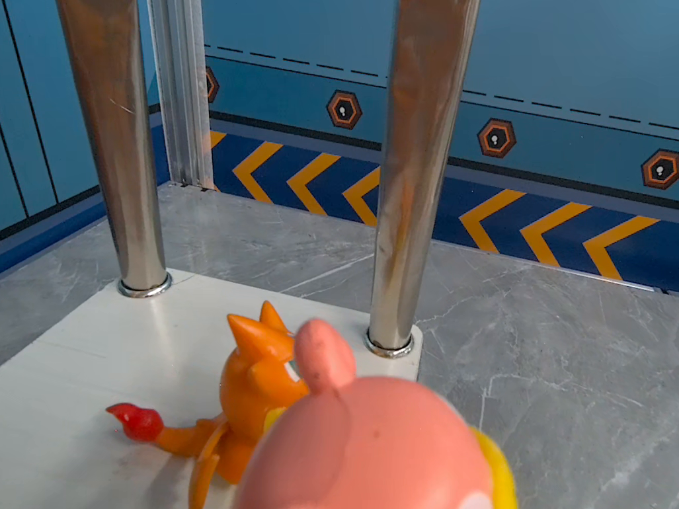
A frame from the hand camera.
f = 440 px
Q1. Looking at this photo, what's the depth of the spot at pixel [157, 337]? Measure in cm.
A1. 25.7 centimeters

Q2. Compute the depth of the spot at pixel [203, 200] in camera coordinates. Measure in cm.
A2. 57.1 centimeters

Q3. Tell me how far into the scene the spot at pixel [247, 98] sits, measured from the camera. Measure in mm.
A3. 620 millimeters

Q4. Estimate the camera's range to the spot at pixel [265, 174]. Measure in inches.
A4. 26.0 inches

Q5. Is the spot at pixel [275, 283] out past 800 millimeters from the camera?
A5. No

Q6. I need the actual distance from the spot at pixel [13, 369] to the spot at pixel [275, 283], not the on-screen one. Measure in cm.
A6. 22.2 centimeters

